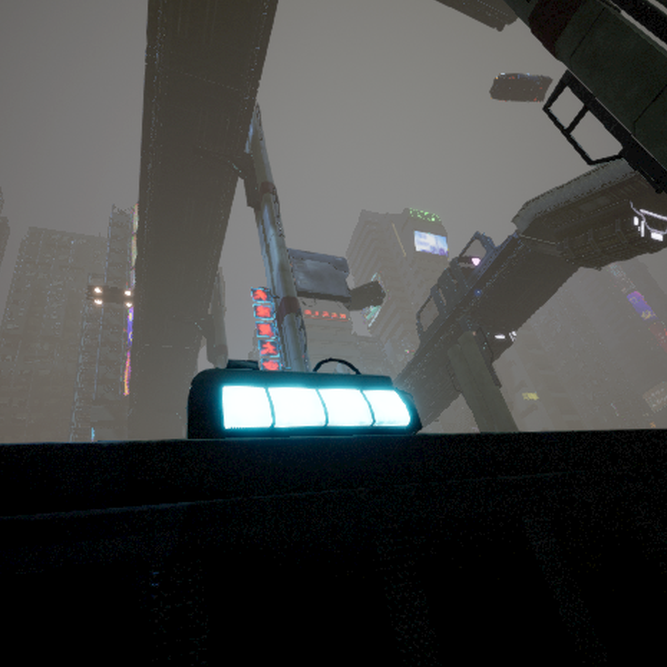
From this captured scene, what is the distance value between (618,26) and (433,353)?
25.2 metres

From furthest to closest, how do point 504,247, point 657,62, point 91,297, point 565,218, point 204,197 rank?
1. point 91,297
2. point 204,197
3. point 504,247
4. point 565,218
5. point 657,62

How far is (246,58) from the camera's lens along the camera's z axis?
2640cm

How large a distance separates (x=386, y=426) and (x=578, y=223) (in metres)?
23.4

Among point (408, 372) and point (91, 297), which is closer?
point (408, 372)

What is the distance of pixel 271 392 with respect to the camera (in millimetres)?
2482

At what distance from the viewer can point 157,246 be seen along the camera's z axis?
3471 centimetres

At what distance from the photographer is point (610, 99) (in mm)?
7077

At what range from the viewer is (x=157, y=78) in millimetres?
26729

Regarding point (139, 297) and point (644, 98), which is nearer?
point (644, 98)

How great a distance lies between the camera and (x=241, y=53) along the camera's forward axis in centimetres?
2615

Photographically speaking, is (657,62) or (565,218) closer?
(657,62)

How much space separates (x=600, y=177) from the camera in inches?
814

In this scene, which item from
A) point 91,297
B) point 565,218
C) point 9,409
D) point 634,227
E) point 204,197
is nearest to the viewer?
point 634,227

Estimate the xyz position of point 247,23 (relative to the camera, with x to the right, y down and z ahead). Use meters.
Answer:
(-4.28, -15.65, 25.14)

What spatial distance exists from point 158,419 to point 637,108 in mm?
54236

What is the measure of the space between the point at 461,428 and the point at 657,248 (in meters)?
60.6

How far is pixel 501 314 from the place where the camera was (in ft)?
93.9

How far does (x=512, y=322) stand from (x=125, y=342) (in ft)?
162

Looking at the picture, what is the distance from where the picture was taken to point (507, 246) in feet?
81.9

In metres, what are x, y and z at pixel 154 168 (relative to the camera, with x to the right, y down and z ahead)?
(-11.09, -10.14, 30.41)

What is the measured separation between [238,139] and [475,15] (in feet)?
50.8

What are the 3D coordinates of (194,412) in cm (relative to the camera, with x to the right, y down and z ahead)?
(-68, 40, 227)
